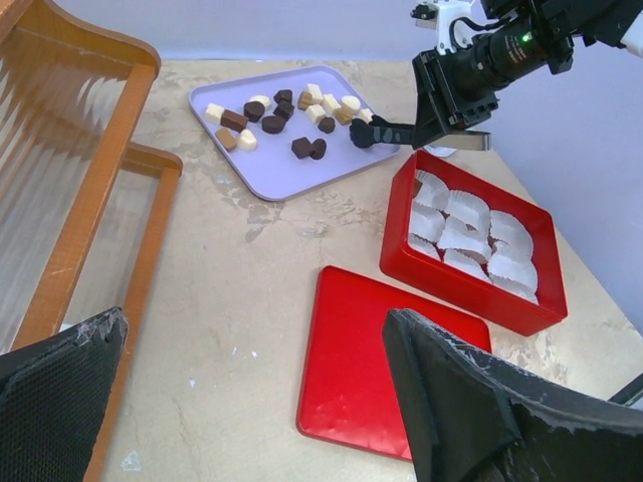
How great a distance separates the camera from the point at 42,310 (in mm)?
247

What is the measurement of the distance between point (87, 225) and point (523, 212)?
649 mm

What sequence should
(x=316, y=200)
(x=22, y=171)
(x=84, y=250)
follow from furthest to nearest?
1. (x=316, y=200)
2. (x=22, y=171)
3. (x=84, y=250)

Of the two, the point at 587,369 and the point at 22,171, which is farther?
the point at 587,369

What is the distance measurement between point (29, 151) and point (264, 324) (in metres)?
0.329

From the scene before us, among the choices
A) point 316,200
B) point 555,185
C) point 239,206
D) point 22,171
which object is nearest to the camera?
point 22,171

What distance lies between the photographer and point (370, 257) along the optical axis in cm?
59.1

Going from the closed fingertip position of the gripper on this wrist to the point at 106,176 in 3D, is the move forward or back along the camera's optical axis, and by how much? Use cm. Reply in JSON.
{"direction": "forward", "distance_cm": 16.6}

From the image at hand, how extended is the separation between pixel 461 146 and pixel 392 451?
1.207ft

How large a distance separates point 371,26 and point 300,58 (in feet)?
0.493

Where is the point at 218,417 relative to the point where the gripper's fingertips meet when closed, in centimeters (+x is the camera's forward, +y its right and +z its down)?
(25.7, -7.9, 14.2)

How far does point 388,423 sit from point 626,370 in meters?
0.433

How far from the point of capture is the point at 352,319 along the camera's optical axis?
20.42 inches

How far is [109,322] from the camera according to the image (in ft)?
0.414

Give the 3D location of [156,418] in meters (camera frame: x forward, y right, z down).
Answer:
(0.381, -0.152, 0.162)

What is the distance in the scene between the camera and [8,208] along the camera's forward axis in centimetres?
42.1

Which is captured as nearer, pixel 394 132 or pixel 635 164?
pixel 394 132

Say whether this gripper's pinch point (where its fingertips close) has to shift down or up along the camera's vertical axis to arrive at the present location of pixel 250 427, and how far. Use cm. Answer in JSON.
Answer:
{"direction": "down", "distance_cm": 15.4}

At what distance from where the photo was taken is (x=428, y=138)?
0.570 m

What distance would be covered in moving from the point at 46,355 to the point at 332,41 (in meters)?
0.821

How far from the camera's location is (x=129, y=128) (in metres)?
0.344

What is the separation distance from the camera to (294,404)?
44.1cm

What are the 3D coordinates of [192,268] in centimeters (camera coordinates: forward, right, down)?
(47.6, -14.6, 3.1)

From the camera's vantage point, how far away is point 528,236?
28.46 inches

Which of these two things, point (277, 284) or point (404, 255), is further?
point (404, 255)

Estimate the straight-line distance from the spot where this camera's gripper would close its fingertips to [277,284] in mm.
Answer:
365

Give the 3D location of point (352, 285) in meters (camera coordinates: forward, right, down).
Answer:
(0.545, 0.037, 0.056)
